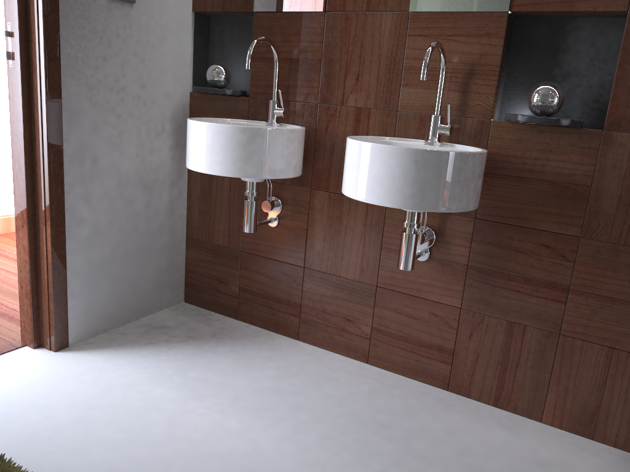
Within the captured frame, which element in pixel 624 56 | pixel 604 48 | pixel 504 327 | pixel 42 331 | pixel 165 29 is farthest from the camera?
pixel 165 29

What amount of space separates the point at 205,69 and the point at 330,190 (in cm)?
83

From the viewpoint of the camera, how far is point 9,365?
6.12 ft

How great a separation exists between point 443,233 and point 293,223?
1.99 ft

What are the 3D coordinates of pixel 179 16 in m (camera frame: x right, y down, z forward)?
(-0.54, -0.88, 2.18)

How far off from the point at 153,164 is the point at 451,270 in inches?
49.0

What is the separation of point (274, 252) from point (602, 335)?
1.21 m

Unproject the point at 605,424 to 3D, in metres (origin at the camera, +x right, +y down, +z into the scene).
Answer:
(0.90, 0.59, 1.70)

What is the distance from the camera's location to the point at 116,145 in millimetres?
2038

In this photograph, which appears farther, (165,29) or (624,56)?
(165,29)

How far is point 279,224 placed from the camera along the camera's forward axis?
219 centimetres

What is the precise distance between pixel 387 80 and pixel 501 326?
2.99ft

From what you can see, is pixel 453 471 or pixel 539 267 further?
pixel 539 267

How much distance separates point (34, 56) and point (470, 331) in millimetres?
1698

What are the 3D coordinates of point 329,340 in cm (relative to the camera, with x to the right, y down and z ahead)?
(6, 41, 217)

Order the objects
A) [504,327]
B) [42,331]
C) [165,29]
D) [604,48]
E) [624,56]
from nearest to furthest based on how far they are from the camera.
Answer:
[624,56] → [604,48] → [504,327] → [42,331] → [165,29]

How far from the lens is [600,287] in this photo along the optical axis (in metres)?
1.64

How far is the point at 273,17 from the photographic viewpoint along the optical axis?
80.5 inches

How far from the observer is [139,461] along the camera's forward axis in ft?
4.75

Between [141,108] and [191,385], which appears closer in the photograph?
[191,385]

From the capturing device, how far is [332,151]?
2014mm

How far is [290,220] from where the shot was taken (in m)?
2.16

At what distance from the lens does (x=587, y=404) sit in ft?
5.62
